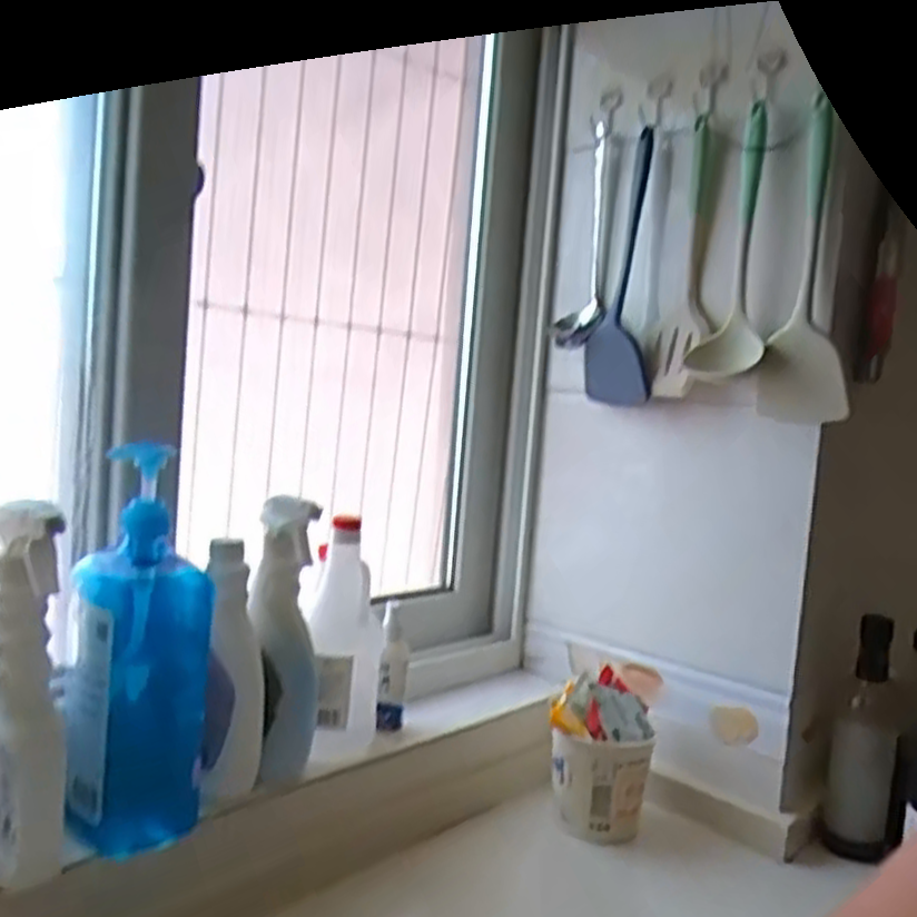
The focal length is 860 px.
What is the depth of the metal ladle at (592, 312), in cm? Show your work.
Edge pixels: (607, 123), (558, 347)
True span ≈ 27.8 cm
Span in pixels = √((607 - 558)² + (347 - 123)²) = 229 px
Distance = focal length × true span / span in pixels = 860 × 27.8 / 229 = 104.4 cm
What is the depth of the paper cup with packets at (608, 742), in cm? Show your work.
Edge pixels: (603, 664), (610, 844)
True span ≈ 19.2 cm
Span in pixels = √((610 - 603)² + (844 - 664)²) = 180 px
Distance = focal length × true span / span in pixels = 860 × 19.2 / 180 = 91.7 cm
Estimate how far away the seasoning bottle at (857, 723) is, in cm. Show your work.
Edge pixels: (888, 617), (855, 859)
True span ≈ 26.0 cm
Span in pixels = √((888 - 855)² + (859 - 617)²) = 244 px
Distance = focal length × true span / span in pixels = 860 × 26.0 / 244 = 91.6 cm
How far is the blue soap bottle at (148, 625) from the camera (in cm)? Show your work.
Edge pixels: (151, 442), (128, 857)
True span ≈ 31.3 cm
Span in pixels = √((151 - 128)² + (857 - 442)²) = 416 px
Distance = focal length × true span / span in pixels = 860 × 31.3 / 416 = 64.7 cm
